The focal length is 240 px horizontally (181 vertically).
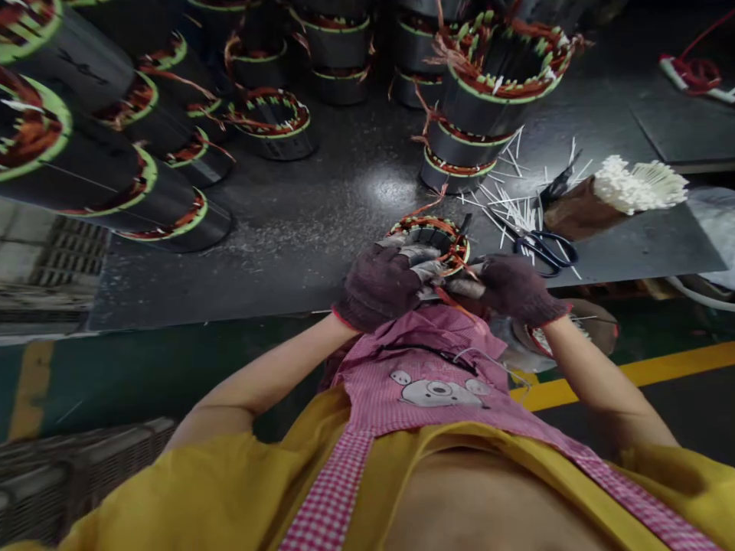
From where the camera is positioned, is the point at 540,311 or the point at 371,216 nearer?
the point at 540,311

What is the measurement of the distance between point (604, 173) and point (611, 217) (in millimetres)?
83

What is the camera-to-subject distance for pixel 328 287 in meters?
0.375

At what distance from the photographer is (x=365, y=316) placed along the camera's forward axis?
28.0cm

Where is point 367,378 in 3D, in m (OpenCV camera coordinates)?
(0.002, 0.192, 0.344)

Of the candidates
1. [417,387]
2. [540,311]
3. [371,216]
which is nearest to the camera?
[540,311]

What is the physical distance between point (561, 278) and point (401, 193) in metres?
0.332

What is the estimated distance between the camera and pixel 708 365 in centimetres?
90.6

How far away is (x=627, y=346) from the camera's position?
0.904 metres

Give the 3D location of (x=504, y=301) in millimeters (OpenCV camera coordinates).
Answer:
(163, 41, 263)

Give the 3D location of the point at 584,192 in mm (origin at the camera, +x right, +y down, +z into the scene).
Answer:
(302, -154, 288)

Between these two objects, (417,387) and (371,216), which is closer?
(417,387)

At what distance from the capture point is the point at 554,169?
0.406m

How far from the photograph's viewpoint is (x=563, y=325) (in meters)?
0.257

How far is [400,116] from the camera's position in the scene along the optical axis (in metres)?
0.470

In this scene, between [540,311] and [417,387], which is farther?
[417,387]

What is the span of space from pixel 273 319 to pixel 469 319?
95.7cm

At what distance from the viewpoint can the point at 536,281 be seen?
264 mm

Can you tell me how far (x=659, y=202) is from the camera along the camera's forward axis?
23.7 centimetres

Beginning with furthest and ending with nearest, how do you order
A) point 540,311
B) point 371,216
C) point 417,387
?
point 371,216 → point 417,387 → point 540,311

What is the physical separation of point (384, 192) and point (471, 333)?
42.0cm

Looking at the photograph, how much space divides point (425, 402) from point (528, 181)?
51.3cm

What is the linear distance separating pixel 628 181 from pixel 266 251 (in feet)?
1.647
